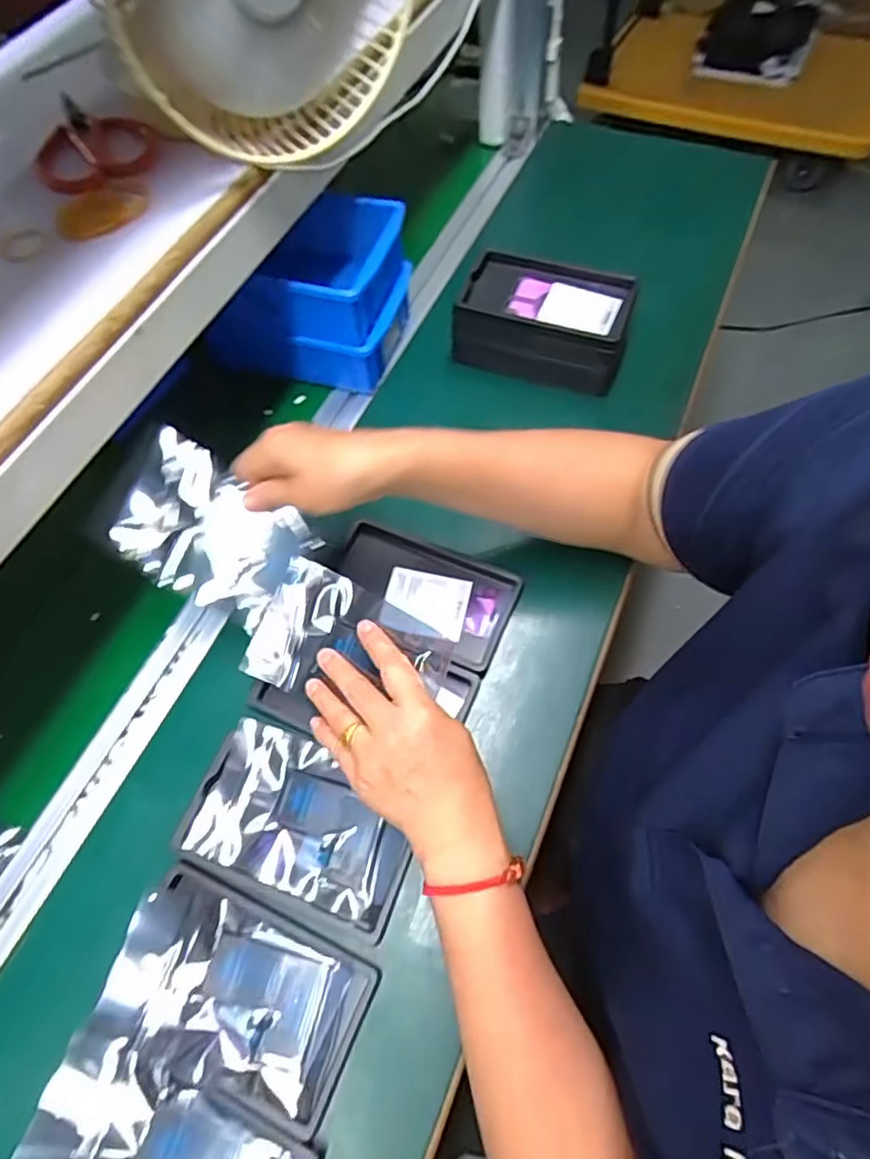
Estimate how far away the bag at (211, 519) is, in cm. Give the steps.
Edge pixels: (146, 466), (302, 573)
Real size ≈ 14.0 cm
Size in the image = sqrt((302 - 146)^2 + (573 - 466)^2) = 189 px
Focal length ≈ 610 px
Distance = focal length * real size / size in the image = 610 * 14.0 / 189 = 45.2 cm
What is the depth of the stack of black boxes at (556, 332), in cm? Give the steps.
Edge pixels: (454, 304), (626, 342)
Real size ≈ 17.7 cm
Size in the image = sqrt((626 - 454)^2 + (342 - 304)^2) = 176 px
Distance = focal length * real size / size in the image = 610 * 17.7 / 176 = 61.3 cm
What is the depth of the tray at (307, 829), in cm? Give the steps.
Edge pixels: (203, 782), (407, 868)
Real size ≈ 15.5 cm
Size in the image = sqrt((407 - 203)^2 + (868 - 782)^2) = 221 px
Distance = focal length * real size / size in the image = 610 * 15.5 / 221 = 42.8 cm
